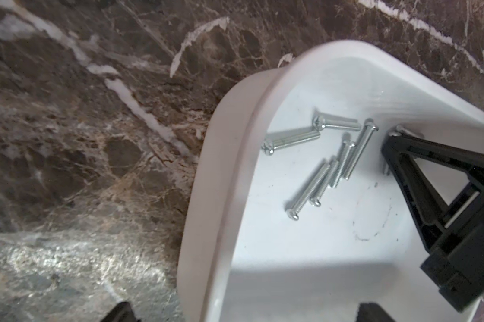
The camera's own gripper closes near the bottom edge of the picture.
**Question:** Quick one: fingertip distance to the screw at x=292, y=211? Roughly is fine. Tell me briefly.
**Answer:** Estimated at 4 inches.

